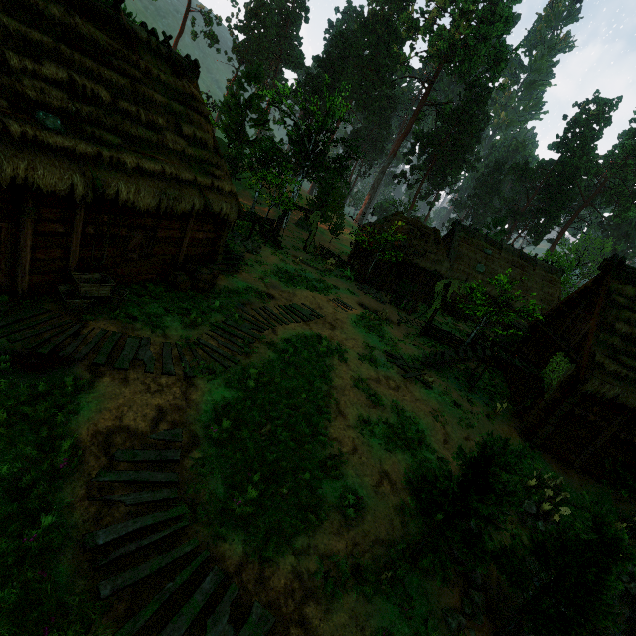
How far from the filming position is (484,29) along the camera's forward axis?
4728 centimetres

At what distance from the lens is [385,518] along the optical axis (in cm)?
778

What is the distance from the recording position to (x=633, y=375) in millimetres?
11609

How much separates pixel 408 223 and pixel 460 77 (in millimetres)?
47983

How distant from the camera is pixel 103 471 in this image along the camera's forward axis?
5.89 m

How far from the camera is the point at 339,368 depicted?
12.2 meters

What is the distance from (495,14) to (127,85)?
61.4m

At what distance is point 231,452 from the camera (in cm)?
736

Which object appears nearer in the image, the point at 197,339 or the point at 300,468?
the point at 300,468

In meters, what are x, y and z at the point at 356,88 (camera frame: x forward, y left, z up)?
(59.44, -7.15, 42.81)

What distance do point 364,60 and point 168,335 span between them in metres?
65.5

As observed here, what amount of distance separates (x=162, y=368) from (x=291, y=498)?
14.9 feet

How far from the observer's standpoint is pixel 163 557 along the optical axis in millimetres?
5191

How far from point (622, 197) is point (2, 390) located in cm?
7986

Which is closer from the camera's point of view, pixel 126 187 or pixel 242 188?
pixel 126 187

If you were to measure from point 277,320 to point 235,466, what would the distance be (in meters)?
7.25

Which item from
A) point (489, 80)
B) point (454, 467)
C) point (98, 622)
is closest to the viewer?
point (98, 622)

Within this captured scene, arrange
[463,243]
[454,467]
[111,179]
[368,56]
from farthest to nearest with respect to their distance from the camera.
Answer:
1. [368,56]
2. [463,243]
3. [454,467]
4. [111,179]

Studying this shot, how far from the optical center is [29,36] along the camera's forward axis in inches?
298

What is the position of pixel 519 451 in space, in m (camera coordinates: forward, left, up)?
(5.73, -3.63, -2.41)

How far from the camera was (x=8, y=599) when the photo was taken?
406 cm

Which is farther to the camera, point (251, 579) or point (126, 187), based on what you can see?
point (126, 187)

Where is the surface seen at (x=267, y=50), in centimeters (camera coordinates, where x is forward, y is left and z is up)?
(5325, 840, 4485)
